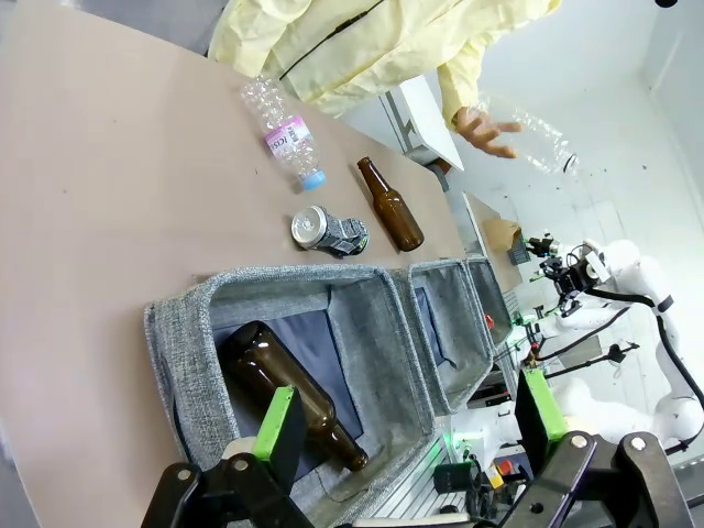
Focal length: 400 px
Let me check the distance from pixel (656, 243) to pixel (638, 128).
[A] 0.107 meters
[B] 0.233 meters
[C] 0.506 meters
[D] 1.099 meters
[D]
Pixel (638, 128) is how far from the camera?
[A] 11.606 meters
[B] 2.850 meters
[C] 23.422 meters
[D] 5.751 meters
[B]
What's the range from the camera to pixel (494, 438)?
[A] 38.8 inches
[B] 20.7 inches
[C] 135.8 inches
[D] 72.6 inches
[A]
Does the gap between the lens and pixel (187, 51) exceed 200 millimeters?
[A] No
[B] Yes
[B]
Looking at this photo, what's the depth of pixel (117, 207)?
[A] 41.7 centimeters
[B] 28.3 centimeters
[B]
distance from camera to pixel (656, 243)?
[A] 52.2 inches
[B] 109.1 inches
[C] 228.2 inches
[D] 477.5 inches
[B]
